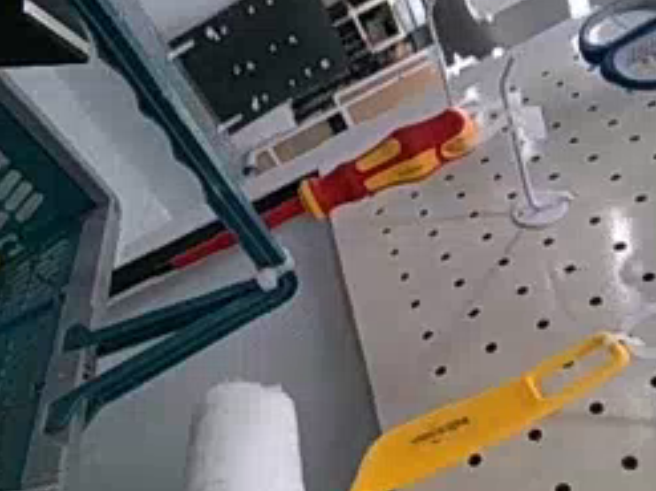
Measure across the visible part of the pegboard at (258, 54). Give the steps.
Actual span ≈ 107.9 cm
Opposite edges: (199, 87), (327, 17)
Apparent span = √((327 - 199)² + (87 - 17)²) = 146 px
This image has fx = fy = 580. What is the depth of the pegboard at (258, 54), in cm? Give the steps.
Depth = focal length · actual span / apparent span = 580 · 107.9 / 146 = 428.6 cm
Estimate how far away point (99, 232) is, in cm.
34.2
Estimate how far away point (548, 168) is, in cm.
39.0
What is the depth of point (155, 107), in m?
0.185
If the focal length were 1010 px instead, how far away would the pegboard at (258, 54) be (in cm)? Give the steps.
Depth = focal length · actual span / apparent span = 1010 · 107.9 / 146 = 746.4 cm
